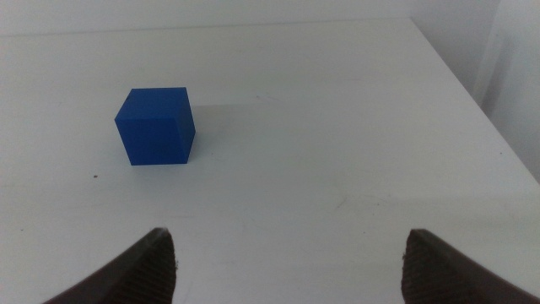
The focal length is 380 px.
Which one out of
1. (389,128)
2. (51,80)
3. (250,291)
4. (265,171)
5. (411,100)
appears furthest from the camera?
(51,80)

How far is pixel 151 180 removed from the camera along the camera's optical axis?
336mm

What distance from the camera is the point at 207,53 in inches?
20.76

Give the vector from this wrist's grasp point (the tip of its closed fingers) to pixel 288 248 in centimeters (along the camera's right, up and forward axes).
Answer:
(0.7, -3.8, 15.6)

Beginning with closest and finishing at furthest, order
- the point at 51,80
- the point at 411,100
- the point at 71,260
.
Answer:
1. the point at 71,260
2. the point at 411,100
3. the point at 51,80

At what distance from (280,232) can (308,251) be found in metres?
0.026

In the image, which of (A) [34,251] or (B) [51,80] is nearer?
(A) [34,251]

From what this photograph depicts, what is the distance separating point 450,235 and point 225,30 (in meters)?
0.438

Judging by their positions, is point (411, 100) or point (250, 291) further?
point (411, 100)

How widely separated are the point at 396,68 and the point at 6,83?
0.486 m

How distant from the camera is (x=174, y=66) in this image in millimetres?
503

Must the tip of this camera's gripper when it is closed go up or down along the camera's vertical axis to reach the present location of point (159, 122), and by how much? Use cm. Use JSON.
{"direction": "up", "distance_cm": 5.5}

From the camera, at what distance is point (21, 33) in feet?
1.971

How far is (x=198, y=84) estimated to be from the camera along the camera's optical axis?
46.1cm

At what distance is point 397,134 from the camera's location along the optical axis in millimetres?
371

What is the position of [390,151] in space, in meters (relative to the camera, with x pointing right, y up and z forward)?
(0.110, 0.000, 0.351)

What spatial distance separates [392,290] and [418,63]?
0.325 meters

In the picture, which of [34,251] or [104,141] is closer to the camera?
[34,251]

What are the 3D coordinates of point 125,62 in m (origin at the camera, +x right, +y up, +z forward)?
(-0.195, 0.120, 0.517)

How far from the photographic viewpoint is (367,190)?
315 mm

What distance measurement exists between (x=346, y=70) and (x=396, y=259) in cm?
27.4

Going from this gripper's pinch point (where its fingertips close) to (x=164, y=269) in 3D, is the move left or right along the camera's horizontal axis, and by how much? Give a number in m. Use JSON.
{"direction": "left", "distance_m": 0.036}

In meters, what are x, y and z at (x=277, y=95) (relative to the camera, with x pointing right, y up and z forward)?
(0.008, 0.064, 0.436)

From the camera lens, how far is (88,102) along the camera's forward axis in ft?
1.440

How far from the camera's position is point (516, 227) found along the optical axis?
0.279 m

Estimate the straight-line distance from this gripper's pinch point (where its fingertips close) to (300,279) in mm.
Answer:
147

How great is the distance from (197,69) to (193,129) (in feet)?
0.457
